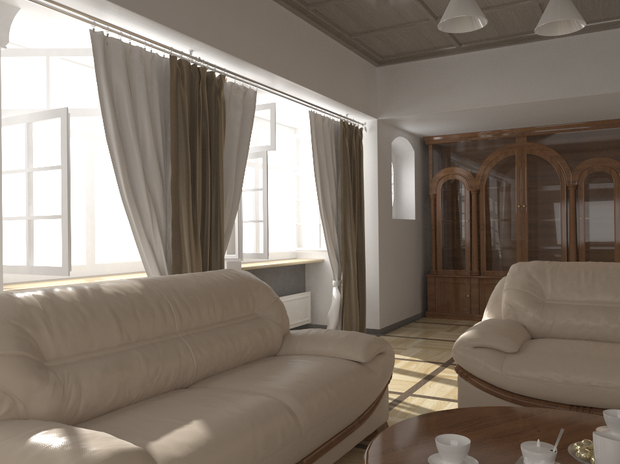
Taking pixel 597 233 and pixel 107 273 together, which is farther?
pixel 597 233

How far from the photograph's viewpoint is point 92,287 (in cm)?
232

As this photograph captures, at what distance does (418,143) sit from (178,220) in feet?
14.7

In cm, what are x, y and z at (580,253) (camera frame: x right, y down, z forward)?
(304, 24, 647)

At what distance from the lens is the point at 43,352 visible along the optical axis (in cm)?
194

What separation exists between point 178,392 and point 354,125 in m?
4.08

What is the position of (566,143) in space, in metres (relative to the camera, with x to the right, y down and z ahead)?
(2.92, -1.01, 6.55)

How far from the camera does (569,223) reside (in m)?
6.59

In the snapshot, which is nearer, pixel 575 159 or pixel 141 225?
pixel 141 225

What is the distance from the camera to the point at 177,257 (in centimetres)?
353

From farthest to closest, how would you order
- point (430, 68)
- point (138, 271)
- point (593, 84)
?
point (430, 68), point (593, 84), point (138, 271)

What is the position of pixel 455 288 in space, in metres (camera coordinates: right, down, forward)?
(1.80, 0.70, 7.13)

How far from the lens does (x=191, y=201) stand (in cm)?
363

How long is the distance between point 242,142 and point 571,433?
3010mm

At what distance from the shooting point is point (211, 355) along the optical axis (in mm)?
2548

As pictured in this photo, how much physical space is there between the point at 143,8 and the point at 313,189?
11.6ft

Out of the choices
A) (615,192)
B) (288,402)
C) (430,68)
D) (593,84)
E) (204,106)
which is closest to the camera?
(288,402)

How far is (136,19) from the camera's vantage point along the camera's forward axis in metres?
3.20

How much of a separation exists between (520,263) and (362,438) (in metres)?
1.70

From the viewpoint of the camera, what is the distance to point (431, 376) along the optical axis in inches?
171

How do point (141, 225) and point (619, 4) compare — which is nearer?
point (141, 225)

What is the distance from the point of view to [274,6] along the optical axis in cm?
433

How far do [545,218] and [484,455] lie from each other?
538 centimetres
